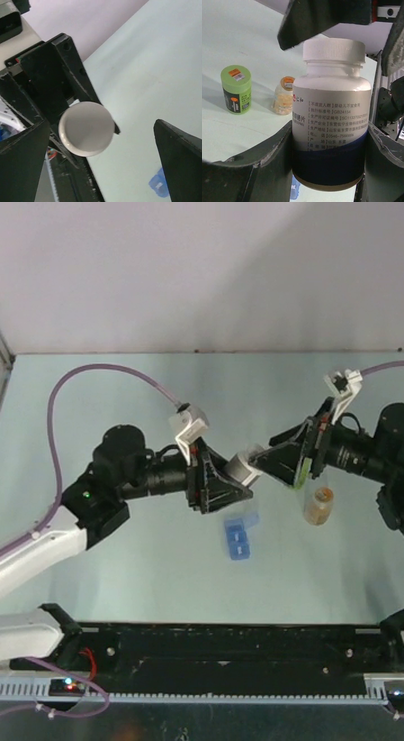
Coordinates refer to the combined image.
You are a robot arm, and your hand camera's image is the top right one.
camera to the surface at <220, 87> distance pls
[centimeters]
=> Approximately 44.9 centimeters.
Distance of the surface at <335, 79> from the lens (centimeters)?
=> I'd estimate 10.2 centimeters.
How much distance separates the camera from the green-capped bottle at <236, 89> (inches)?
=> It's roughly 13.7 inches from the lens.
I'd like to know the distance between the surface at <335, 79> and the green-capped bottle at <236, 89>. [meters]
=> Close to 0.280 meters.
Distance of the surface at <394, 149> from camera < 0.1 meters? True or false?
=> True.
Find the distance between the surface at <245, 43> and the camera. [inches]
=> 21.3 inches, roughly.
